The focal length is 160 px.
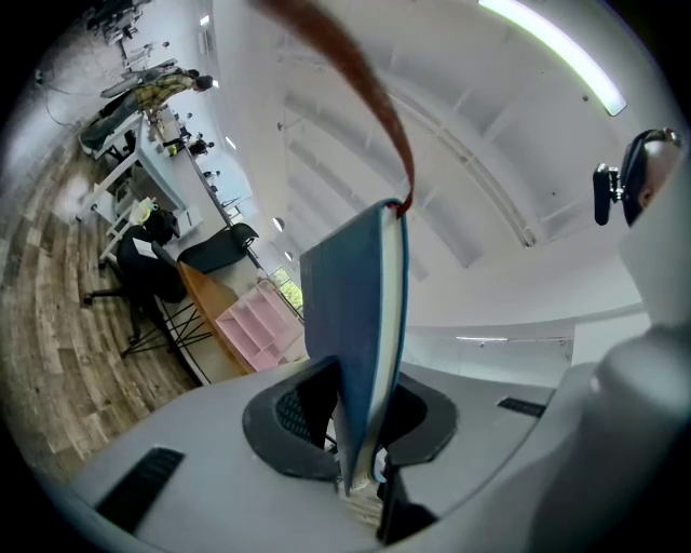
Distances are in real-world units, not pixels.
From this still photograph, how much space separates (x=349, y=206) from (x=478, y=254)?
312.9 cm

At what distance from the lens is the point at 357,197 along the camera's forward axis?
3.741 meters

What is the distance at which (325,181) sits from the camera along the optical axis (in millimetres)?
3992

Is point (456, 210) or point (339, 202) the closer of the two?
point (456, 210)

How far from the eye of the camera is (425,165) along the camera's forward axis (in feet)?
6.590

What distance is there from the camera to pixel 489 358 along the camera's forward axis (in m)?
2.166

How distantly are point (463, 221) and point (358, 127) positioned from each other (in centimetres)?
248.4

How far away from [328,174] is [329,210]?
110.4 centimetres

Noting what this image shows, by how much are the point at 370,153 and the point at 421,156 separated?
43.43 inches

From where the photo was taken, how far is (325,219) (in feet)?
17.094

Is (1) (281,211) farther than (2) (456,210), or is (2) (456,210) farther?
(1) (281,211)

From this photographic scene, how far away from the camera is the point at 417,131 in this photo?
1.679 meters

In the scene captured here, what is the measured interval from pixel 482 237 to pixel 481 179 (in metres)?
0.945

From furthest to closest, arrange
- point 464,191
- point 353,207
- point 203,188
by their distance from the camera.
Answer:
point 353,207
point 464,191
point 203,188

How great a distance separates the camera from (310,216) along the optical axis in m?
5.543

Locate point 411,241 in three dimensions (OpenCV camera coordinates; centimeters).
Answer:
(133.3, -69.3, 314.3)

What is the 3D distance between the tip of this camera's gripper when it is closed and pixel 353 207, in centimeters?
424.3

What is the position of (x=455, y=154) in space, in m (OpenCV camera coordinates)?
(1.358, -1.508, 1.532)

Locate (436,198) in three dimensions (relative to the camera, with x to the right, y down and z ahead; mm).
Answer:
(1437, -1231, 2256)

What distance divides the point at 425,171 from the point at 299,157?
376.0cm

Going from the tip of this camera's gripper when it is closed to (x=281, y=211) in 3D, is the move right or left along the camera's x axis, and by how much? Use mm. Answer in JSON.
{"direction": "left", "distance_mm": 2578}

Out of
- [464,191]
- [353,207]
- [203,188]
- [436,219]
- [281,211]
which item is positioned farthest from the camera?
[281,211]

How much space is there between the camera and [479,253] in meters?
2.219

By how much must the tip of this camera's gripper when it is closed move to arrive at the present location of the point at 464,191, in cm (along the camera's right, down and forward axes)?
(163.6, -121.8, 171.2)

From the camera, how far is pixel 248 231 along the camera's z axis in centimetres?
113.5
